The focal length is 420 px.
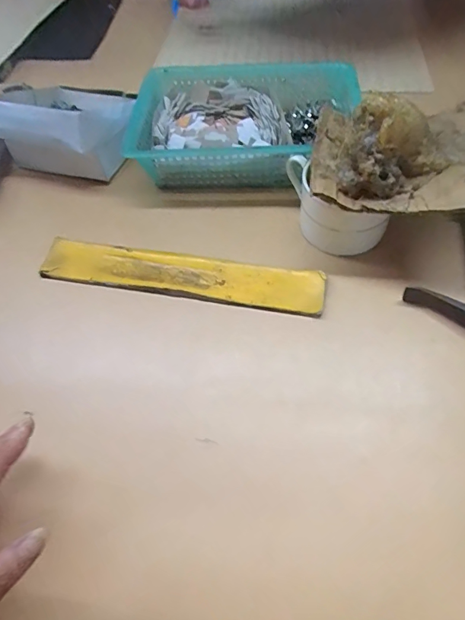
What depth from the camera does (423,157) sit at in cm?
34.8

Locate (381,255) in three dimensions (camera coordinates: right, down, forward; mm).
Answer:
(143, -53, 405)

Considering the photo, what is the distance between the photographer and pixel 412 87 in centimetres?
55.3

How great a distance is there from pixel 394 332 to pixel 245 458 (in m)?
0.163

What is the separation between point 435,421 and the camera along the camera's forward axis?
1.020 feet

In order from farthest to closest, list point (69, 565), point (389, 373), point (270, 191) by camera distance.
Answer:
1. point (270, 191)
2. point (389, 373)
3. point (69, 565)

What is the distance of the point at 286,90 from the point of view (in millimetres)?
484

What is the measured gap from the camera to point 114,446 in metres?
0.342

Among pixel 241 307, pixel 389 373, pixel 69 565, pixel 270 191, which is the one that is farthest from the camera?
pixel 270 191

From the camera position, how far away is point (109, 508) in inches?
11.91

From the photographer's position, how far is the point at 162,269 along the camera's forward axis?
414 mm

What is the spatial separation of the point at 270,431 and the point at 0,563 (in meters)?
0.186

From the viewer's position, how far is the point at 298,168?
0.389m

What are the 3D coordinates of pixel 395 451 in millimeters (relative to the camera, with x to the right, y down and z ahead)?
(117, 101, 301)

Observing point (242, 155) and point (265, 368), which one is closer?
point (265, 368)

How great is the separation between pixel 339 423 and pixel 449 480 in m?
0.080

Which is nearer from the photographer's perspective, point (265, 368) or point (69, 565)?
point (69, 565)

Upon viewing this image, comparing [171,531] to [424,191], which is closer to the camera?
[171,531]

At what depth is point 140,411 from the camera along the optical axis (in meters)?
0.360

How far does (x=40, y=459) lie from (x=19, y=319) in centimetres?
16.6

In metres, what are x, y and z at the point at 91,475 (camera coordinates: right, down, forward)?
(-0.109, 0.128, 0.325)

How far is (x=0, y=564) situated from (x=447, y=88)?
673 millimetres

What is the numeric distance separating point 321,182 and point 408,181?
74 mm
